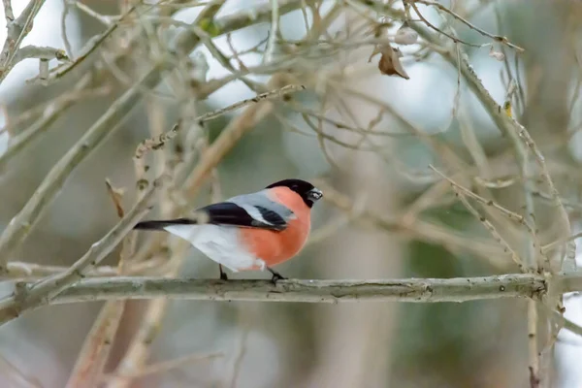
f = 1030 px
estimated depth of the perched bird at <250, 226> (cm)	89.2
